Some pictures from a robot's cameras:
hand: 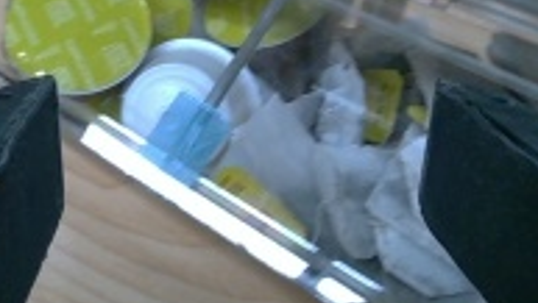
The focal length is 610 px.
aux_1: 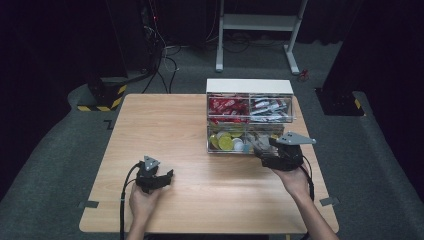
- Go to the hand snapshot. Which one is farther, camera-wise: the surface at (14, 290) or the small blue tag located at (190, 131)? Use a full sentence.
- Between the surface at (14, 290) and the small blue tag located at (190, 131), the one lying at greater depth is the small blue tag located at (190, 131).
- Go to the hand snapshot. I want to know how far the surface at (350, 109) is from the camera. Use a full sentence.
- The scene depth at the surface at (350, 109) is 0.208 meters.
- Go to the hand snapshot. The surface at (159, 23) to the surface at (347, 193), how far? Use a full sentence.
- The 3D distance between the surface at (159, 23) and the surface at (347, 193) comes to 0.096 meters.
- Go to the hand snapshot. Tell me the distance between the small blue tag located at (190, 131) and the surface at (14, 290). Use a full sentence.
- The 3D distance between the small blue tag located at (190, 131) and the surface at (14, 290) comes to 0.102 meters.
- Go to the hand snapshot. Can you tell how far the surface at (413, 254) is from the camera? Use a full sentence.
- The surface at (413, 254) has a depth from the camera of 0.186 meters.
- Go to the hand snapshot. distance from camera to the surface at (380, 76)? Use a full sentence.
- The surface at (380, 76) is at a depth of 0.216 meters.
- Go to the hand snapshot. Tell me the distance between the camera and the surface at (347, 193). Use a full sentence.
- The distance from the camera to the surface at (347, 193) comes out to 0.195 meters.
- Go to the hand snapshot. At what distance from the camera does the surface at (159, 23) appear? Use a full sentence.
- Along the camera's viewing axis, the surface at (159, 23) is 0.228 meters out.
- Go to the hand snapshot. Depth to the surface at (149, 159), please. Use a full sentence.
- Measured from the camera, the surface at (149, 159) is 0.175 meters away.
